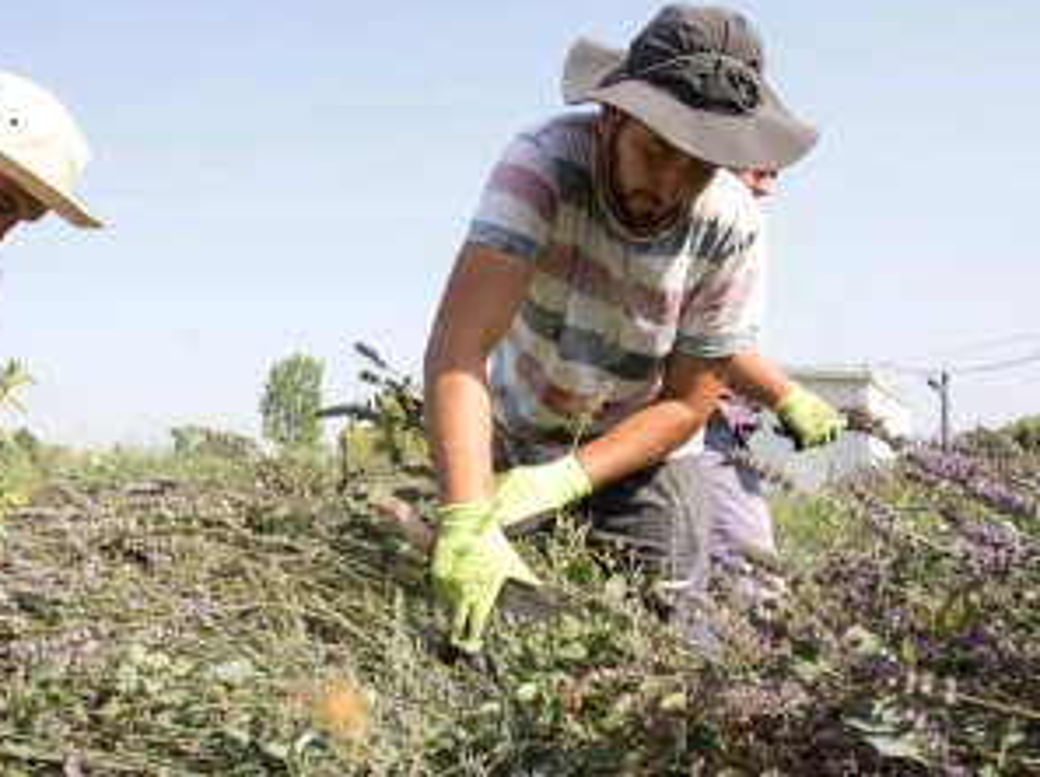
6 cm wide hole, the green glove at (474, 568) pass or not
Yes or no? no
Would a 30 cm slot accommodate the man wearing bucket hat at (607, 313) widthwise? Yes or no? no
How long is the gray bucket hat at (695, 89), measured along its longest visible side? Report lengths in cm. The object referred to as the gray bucket hat at (695, 89) is roughly 35 cm long.
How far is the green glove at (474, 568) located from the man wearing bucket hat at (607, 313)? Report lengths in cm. The straight-line distance between the green glove at (474, 568) and the man wearing bucket hat at (607, 313) is 56 cm.
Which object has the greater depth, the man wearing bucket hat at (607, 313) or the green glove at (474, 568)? Of the man wearing bucket hat at (607, 313) and the green glove at (474, 568), the camera is farther from the man wearing bucket hat.
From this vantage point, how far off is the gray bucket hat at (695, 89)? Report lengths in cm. Relative to the camera, the gray bucket hat at (695, 89) sits at a depth of 177 cm.
